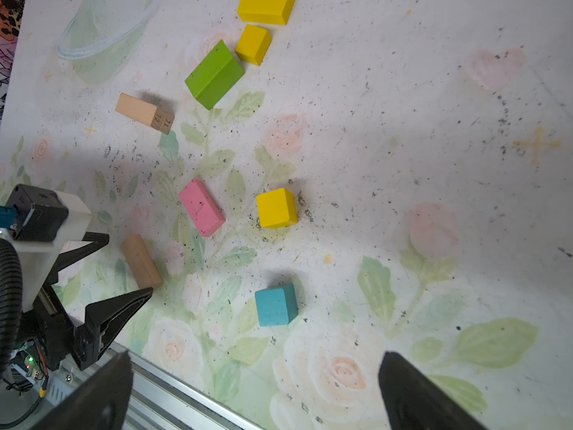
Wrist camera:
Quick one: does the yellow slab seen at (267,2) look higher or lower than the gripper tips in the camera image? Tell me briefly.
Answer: In the camera image, the yellow slab seen at (267,2) appears higher than the gripper tips.
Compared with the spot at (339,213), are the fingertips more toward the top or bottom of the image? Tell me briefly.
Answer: The fingertips are nearer the bottom of the image than the spot at (339,213).
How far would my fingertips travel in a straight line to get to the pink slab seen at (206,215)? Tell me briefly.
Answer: 207 millimeters away.
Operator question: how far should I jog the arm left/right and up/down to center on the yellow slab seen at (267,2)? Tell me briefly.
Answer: Slide 15 millimeters to the right and 164 millimeters up.
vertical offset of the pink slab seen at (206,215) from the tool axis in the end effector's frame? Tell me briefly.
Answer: Move 35 millimeters down.
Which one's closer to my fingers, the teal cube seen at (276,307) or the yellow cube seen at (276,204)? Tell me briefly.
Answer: I'd say the teal cube.
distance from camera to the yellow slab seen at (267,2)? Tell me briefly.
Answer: Somewhere near 277 millimeters.
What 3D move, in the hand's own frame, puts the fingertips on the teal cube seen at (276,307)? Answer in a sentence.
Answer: You'd move 20 millimeters to the right, 78 millimeters down and 109 millimeters forward.
